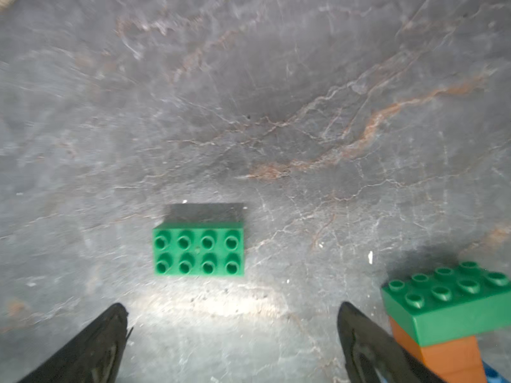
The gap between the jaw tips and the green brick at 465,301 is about 141 mm.
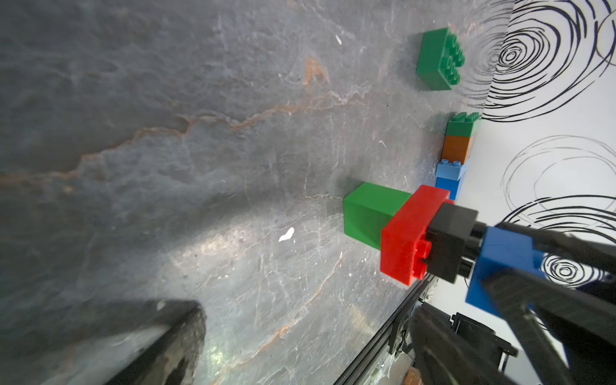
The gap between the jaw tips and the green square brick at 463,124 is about 344 mm.
